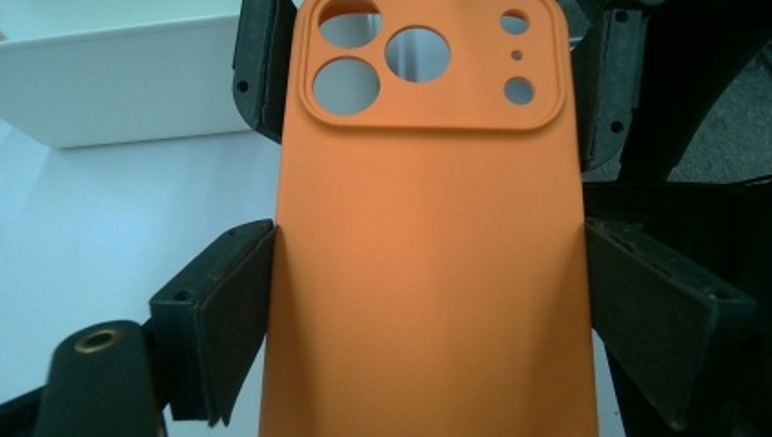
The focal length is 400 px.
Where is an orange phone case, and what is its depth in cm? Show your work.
Pixel: (430, 343)
Opposite edges: (277, 218), (583, 218)
Apparent size = 583 - 277 = 306 px
Real size ≈ 6.8 cm
Distance = focal length * real size / apparent size = 400 * 6.8 / 306 = 8.9 cm
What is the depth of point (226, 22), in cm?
20.5
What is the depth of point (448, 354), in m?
0.081
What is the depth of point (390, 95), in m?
0.092
